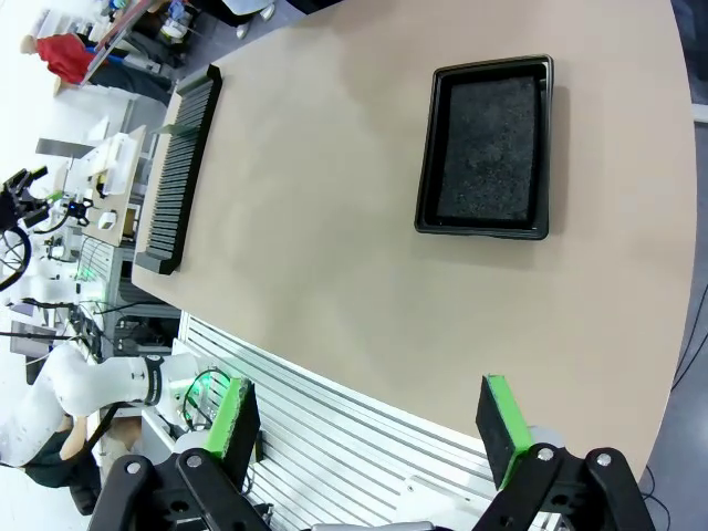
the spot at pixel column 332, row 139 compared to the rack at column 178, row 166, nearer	the spot at pixel column 332, row 139
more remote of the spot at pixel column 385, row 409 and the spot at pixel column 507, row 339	the spot at pixel column 385, row 409
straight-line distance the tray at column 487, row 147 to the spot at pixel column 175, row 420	97.3 centimeters
